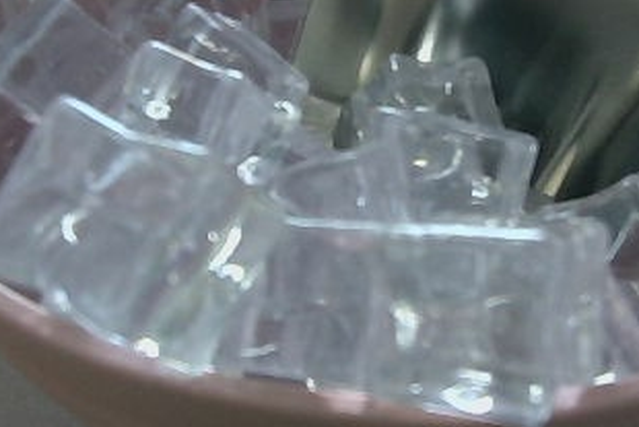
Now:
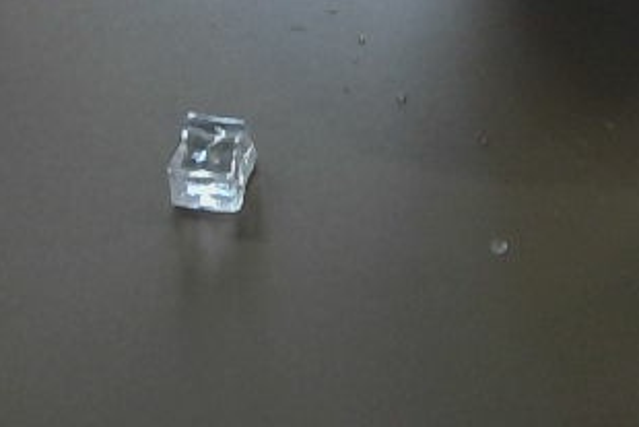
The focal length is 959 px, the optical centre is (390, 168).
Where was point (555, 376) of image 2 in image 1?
out of view
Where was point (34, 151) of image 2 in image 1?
out of view
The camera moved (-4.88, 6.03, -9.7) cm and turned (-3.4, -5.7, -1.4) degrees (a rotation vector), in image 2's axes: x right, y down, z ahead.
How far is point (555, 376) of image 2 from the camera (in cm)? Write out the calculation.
In image 1: out of view, so can't triangulate
Depth ≈ 26.3 cm
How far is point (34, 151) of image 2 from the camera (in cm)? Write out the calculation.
In image 1: out of view, so can't triangulate
Depth ≈ 32.0 cm
